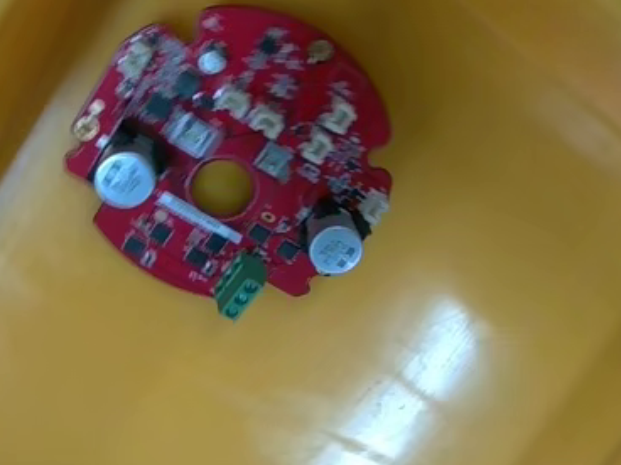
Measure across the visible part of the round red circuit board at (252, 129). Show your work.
Actual span ≈ 8.8 cm
Edges: (127, 255), (337, 45)
Span in pixels = √((337 - 127)² + (255 - 45)²) = 297 px
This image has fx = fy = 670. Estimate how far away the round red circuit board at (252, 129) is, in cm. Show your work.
Depth = focal length · actual span / span in pixels = 670 · 8.8 / 297 = 19.9 cm
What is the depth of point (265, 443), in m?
0.237
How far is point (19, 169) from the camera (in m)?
0.189
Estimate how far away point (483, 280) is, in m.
0.234
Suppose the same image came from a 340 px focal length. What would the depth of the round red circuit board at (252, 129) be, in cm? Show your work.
Depth = focal length · actual span / span in pixels = 340 · 8.8 / 297 = 10.1 cm
